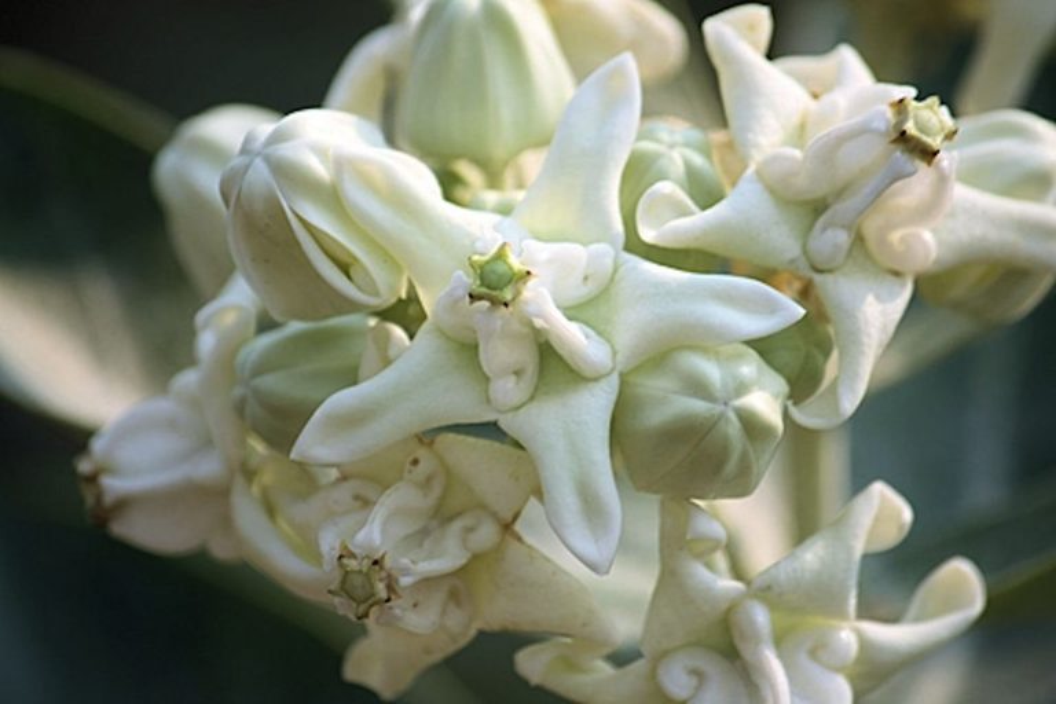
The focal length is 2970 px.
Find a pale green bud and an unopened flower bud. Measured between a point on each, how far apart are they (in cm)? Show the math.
Pale green bud: pixel (308, 370), depth ≈ 25.0 cm
Unopened flower bud: pixel (305, 220), depth ≈ 24.2 cm
Offset in the image plane ≈ 1.2 cm
Depth offset = 25.0 - 24.2 = 0.8 cm
Distance = √(offset in the image plane² + depth offset²) = √(1.2² + 0.8²) = 1.4 cm
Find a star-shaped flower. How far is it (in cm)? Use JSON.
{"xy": [532, 311], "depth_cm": 23.5}
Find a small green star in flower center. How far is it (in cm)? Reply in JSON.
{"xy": [921, 127], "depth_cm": 24.2}
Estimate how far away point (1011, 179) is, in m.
0.258
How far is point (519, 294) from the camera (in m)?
0.236
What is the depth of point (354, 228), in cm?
24.4
